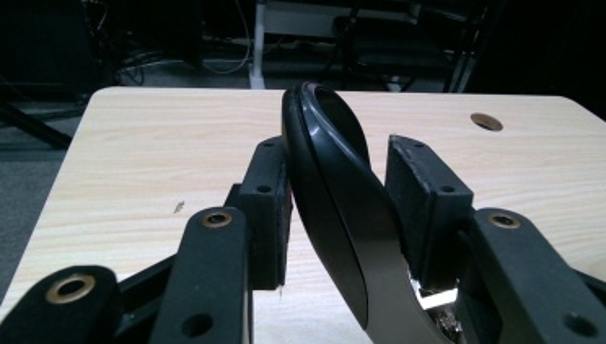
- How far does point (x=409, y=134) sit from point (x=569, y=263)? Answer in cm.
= 22.9
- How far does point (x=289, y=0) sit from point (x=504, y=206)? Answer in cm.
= 190.9
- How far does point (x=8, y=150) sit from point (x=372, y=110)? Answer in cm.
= 130.6
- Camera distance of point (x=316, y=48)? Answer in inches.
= 88.2
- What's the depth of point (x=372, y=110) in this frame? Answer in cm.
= 51.1
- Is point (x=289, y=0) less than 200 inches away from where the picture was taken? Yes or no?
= Yes
